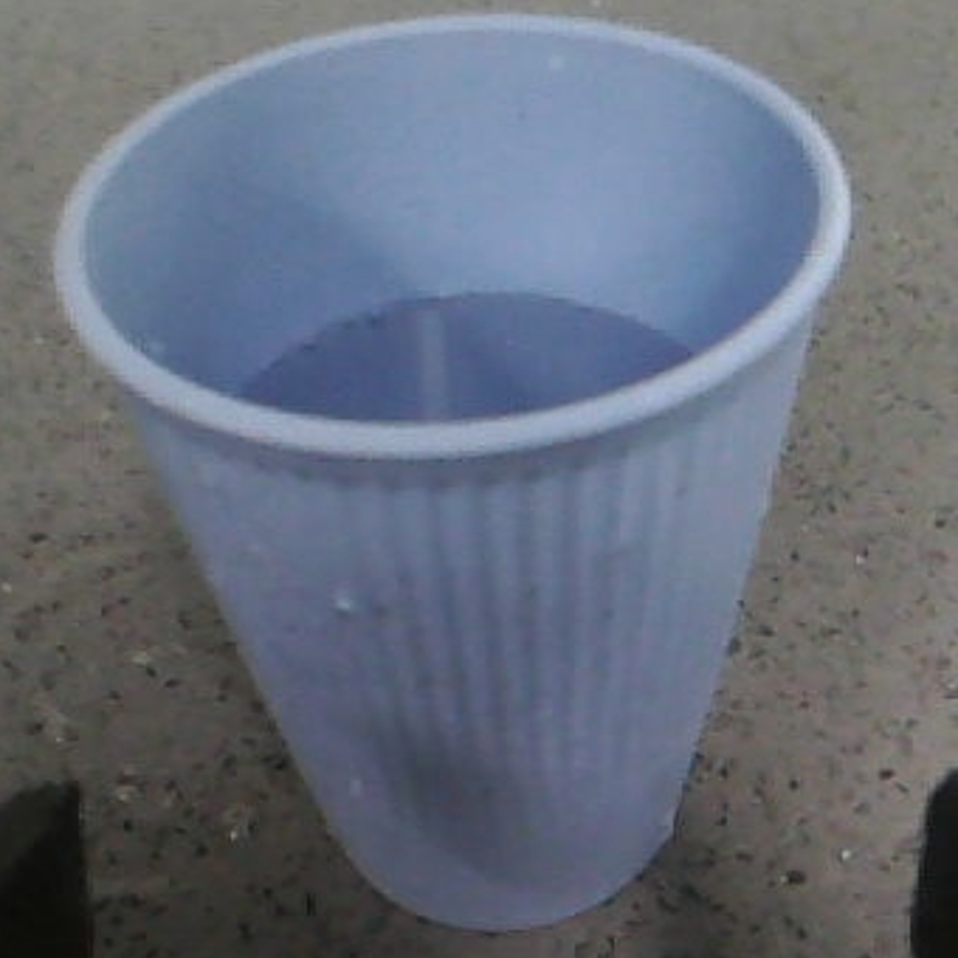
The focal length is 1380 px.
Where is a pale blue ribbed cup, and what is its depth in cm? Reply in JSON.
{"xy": [446, 300], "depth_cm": 18.5}
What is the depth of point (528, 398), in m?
0.185
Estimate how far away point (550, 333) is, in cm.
18.5
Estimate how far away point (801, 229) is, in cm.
14.6
